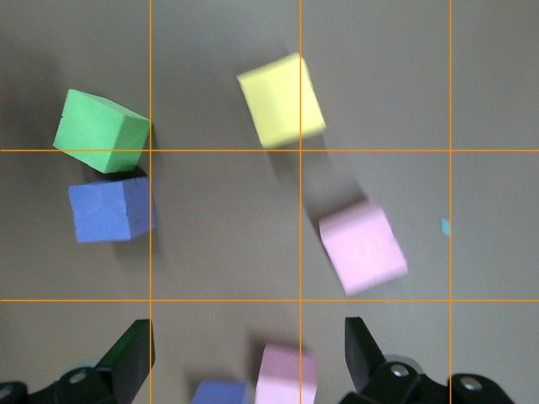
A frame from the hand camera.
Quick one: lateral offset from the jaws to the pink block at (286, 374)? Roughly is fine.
Just about 1 inch right.

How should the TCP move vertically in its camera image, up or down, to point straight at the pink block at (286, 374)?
Move the hand down.

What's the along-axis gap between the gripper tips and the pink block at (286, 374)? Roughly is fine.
6 inches along the approach axis.

